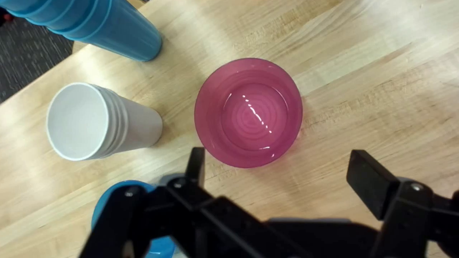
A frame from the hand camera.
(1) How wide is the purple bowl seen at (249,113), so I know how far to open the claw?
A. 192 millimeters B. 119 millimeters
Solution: B
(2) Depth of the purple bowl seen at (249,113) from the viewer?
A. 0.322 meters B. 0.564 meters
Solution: A
